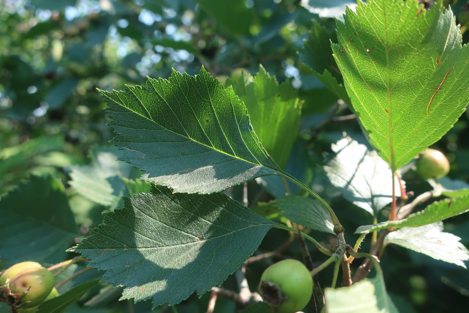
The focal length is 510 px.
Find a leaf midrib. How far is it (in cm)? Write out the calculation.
Position in the image: (192, 139)
Edge pixels: (101, 92), (280, 171)
Span in the image = √((280 − 101)² + (171 − 92)²) = 196 px
Actual span ≈ 6.6 cm
Distance = focal length × actual span / span in the image = 510 × 6.6 / 196 = 17.2 cm
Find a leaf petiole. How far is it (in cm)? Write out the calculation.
Position in the image: (306, 237)
Edge pixels: (276, 224), (331, 253)
Span in the image = √((331 − 276)² + (253 − 224)²) = 62 px
Actual span ≈ 2.0 cm
Distance = focal length × actual span / span in the image = 510 × 2.0 / 62 = 16.5 cm
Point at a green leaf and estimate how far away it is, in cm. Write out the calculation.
Position in the image: (173, 244)
Edge pixels: (76, 251), (274, 224)
Span in the image = √((274 − 76)² + (251 − 224)²) = 200 px
Actual span ≈ 6.4 cm
Distance = focal length × actual span / span in the image = 510 × 6.4 / 200 = 16.3 cm
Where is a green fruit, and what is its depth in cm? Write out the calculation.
Position in the image: (32, 286)
Edge pixels: (16, 296), (51, 274)
Span in the image = √((51 − 16)² + (296 − 274)²) = 41 px
Actual span ≈ 1.4 cm
Distance = focal length × actual span / span in the image = 510 × 1.4 / 41 = 17.4 cm
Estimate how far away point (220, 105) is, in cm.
16.7
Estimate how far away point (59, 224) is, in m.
0.245
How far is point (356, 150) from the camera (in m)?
0.215
